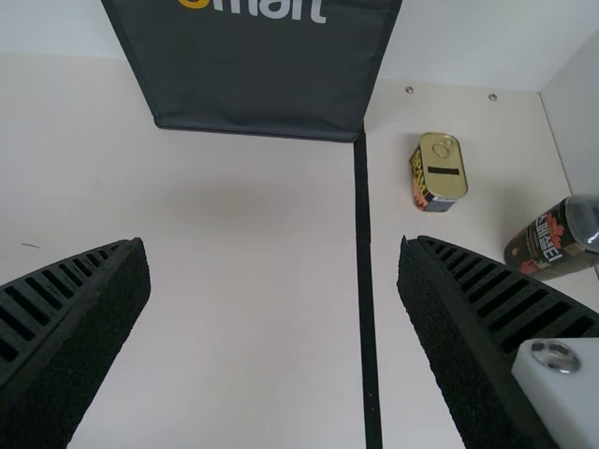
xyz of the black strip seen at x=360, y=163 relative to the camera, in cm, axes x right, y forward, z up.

(8.7, 52.7, 8.7)

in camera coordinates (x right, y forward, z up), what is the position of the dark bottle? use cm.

(27.5, 38.8, -2.3)

